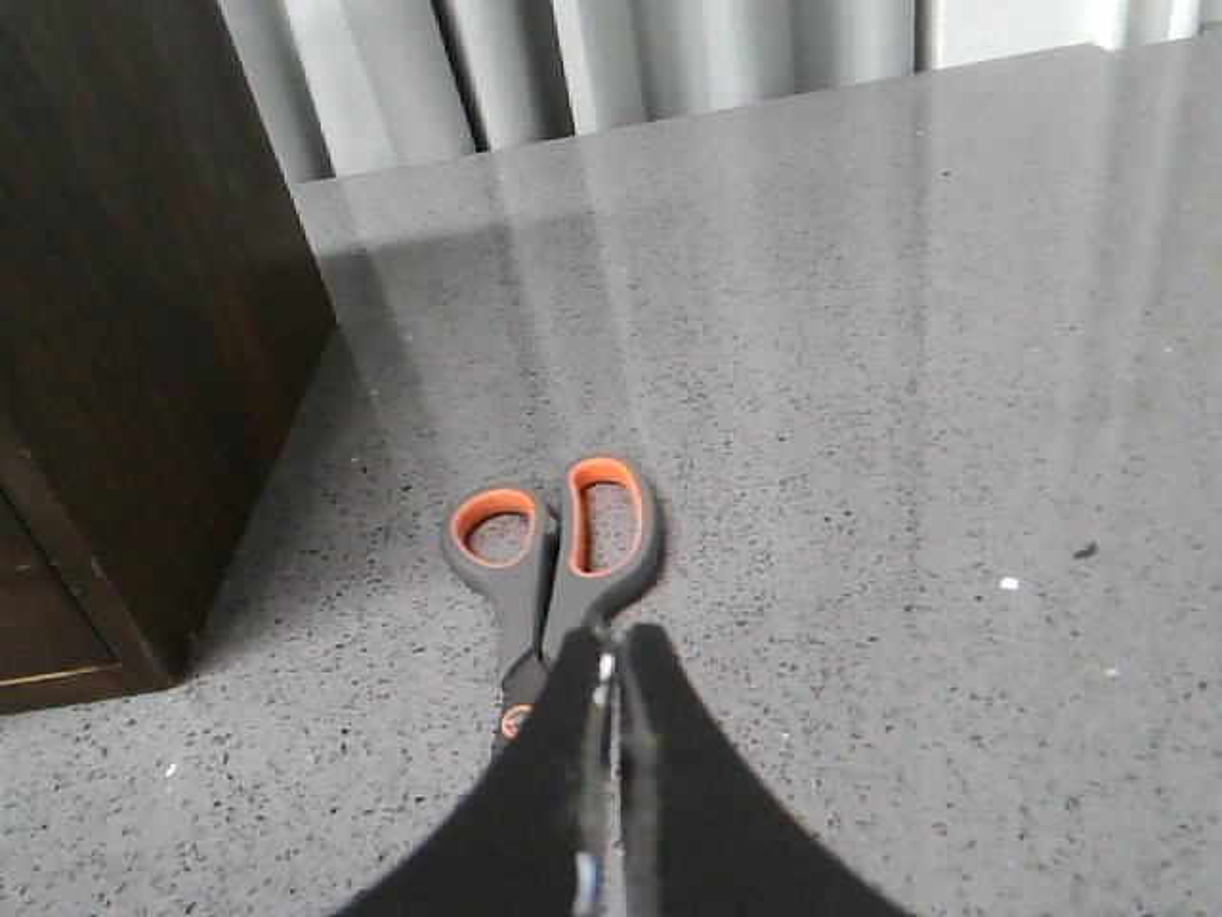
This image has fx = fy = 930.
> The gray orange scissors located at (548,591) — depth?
30.5 cm
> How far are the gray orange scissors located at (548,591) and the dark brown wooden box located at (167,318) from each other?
16.4 cm
